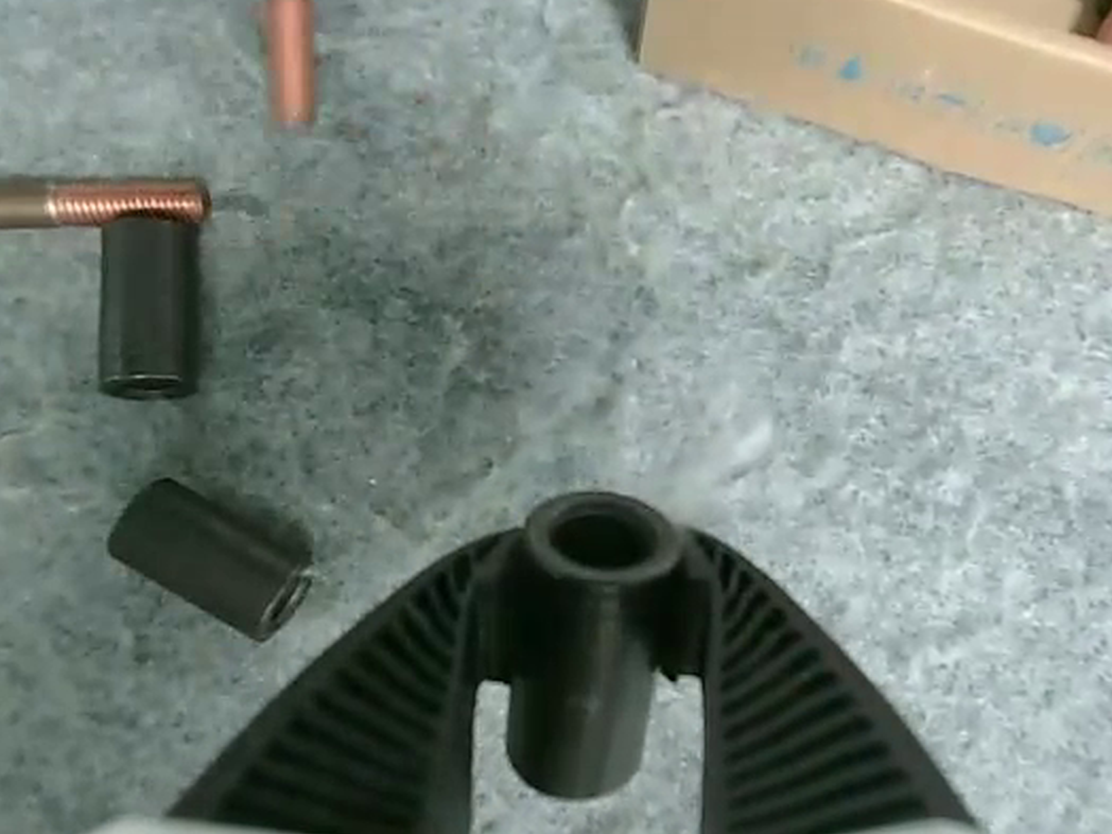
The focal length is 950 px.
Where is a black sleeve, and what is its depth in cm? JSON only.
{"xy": [584, 682], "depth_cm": 11.6}
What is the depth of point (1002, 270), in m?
0.223
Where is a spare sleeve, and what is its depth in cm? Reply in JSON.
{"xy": [211, 554], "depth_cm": 18.2}
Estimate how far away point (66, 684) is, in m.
0.185
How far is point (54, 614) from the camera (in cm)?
18.8
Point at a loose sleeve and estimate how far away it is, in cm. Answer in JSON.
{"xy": [151, 308], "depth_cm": 19.2}
